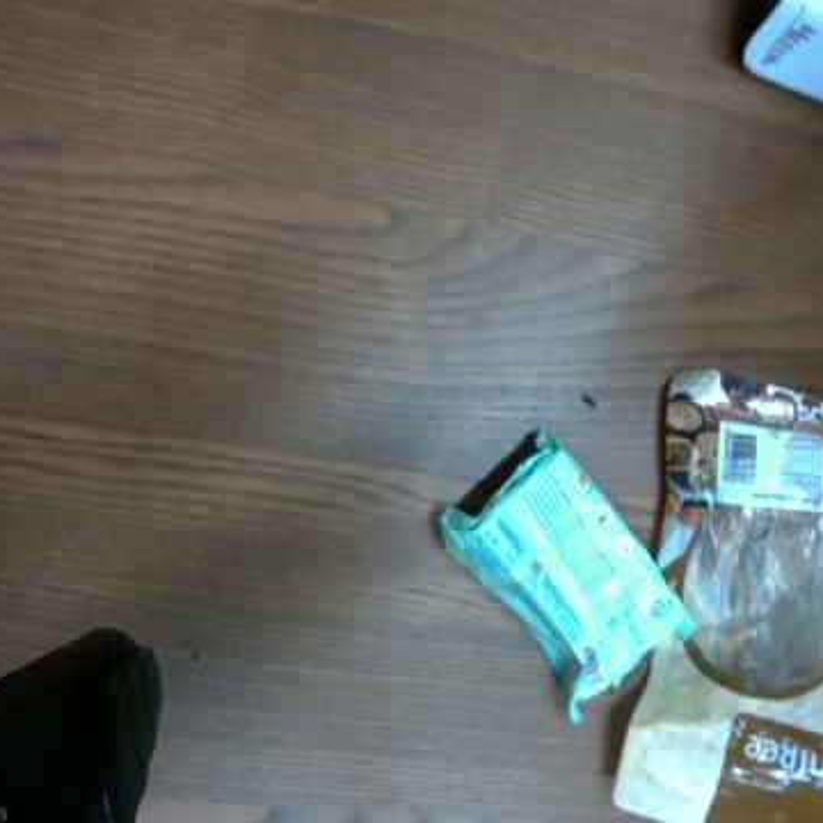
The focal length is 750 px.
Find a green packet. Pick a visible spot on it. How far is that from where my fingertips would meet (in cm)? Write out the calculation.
Where the fingertips would meet: pixel (496, 675), depth: about 9.5 cm
Green packet: pixel (549, 549), depth: about 33.9 cm
Ahead = object depth - fingertip depth = 33.9 - 9.5 = 24.4 cm
Right of the fingertips: about 2.2 cm
Down from the fingertips: about 2.9 cm
Straight-line distance = sqrt(ahead^2 + right^2 + down^2) = sqrt(24.4^2 + 2.2^2 + 2.9^2) = 24.7 cm
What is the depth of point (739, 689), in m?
0.349
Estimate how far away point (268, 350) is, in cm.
34.2
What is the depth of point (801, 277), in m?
0.398
